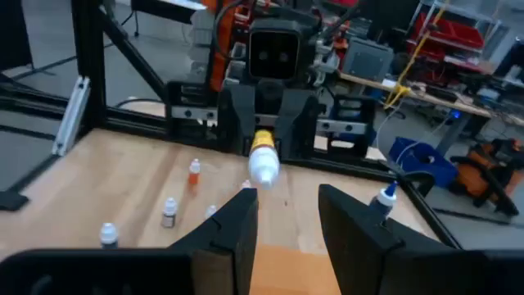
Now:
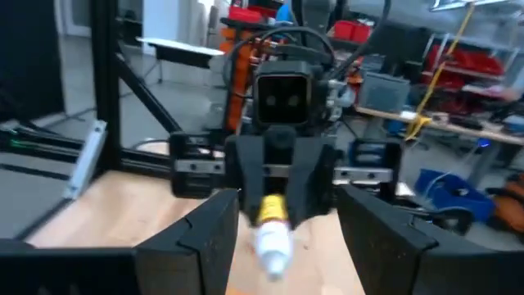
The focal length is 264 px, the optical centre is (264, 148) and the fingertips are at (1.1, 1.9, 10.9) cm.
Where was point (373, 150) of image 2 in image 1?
[352, 106]
